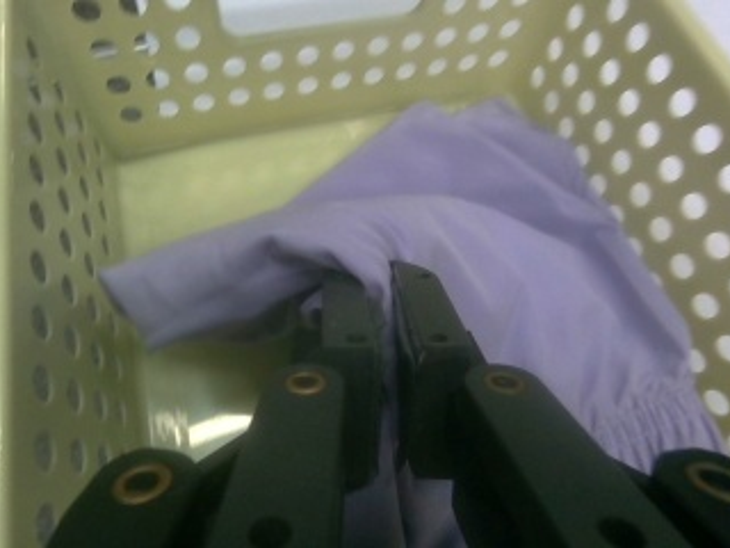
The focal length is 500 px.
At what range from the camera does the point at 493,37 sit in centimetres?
21.8

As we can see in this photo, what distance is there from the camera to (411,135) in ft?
0.640

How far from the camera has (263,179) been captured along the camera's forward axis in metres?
0.212

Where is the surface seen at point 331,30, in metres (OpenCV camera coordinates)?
(-0.013, -0.094, 0.191)

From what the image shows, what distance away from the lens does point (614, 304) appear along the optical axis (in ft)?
0.604

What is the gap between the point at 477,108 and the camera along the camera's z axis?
211 mm

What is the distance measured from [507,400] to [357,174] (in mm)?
134

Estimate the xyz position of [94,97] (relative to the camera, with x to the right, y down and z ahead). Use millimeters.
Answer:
(-102, -67, 180)

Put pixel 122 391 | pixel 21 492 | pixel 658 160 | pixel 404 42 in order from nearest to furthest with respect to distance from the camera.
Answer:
pixel 21 492 < pixel 122 391 < pixel 658 160 < pixel 404 42

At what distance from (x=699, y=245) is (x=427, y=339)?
0.135 metres

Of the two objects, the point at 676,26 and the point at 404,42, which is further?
the point at 404,42

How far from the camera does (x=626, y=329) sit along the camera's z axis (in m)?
0.181

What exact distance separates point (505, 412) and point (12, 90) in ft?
0.469

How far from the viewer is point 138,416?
16.4cm

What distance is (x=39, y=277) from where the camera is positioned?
0.117 meters

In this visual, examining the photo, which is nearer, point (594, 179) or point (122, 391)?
point (122, 391)

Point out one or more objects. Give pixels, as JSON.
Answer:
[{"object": "crumpled lilac cloth", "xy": [482, 240]}]

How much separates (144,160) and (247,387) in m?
0.109
